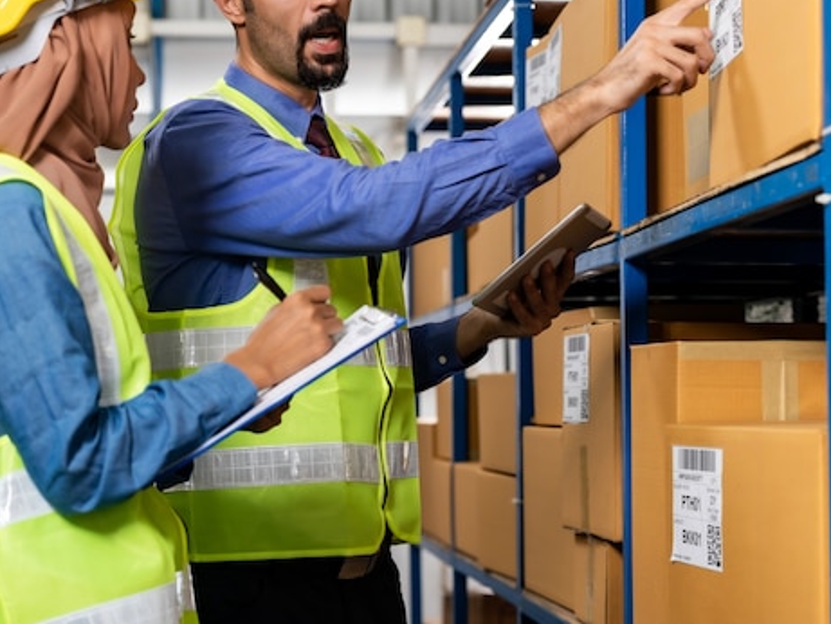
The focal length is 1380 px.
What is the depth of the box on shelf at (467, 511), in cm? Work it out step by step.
Opposite edges: (468, 462), (466, 556)
Real span ≈ 31.6 cm
Span in the image = √((468 − 466)² + (556 − 462)²) = 94 px
Distance from the camera = focal length × real span ÷ span in the image = 1380 × 31.6 ÷ 94 = 463.9 cm
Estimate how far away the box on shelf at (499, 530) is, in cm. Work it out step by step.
Opposite edges: (497, 473), (497, 573)
Real span ≈ 30.4 cm
Span in the image = 573 − 473 = 100 px
Distance from the camera = focal length × real span ÷ span in the image = 1380 × 30.4 ÷ 100 = 419.5 cm
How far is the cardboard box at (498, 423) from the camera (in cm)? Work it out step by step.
Opposite edges: (494, 373), (497, 471)
Real span ≈ 29.7 cm
Span in the image = √((497 − 494)² + (471 − 373)²) = 98 px
Distance from the camera = focal length × real span ÷ span in the image = 1380 × 29.7 ÷ 98 = 418.2 cm
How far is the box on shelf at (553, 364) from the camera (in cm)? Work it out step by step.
Opposite edges: (599, 306), (534, 424)
Real span ≈ 33.7 cm
Span in the image = √((599 − 534)² + (424 − 306)²) = 135 px
Distance from the camera = focal length × real span ÷ span in the image = 1380 × 33.7 ÷ 135 = 344.5 cm
